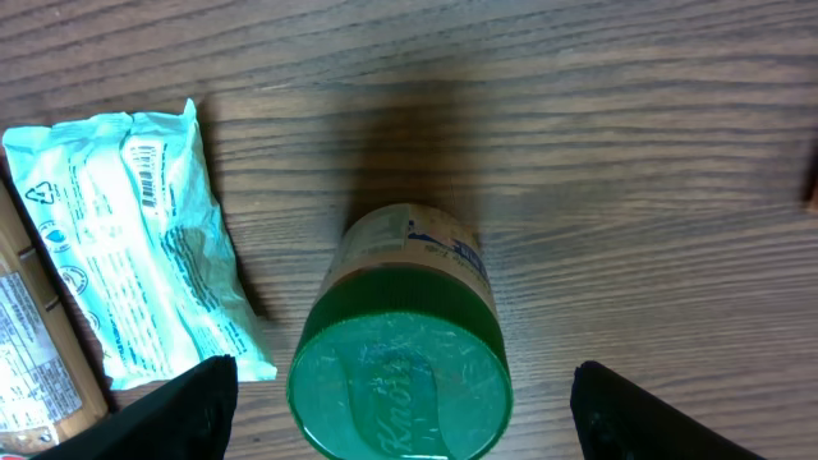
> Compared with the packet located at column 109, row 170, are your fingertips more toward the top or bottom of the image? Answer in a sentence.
The fingertips are closer to the bottom edge than the packet located at column 109, row 170.
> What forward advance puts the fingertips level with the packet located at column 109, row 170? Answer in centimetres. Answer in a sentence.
Projected onto the approach axis, the distance from the fingertips to the packet located at column 109, row 170 comes to 8.0 cm.
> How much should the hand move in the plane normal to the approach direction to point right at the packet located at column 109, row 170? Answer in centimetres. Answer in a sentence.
The sideways and vertical offset from the gripper's axis to the packet located at column 109, row 170 is 11.4 cm left and 2.6 cm up.
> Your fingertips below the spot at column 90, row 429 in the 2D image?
No.
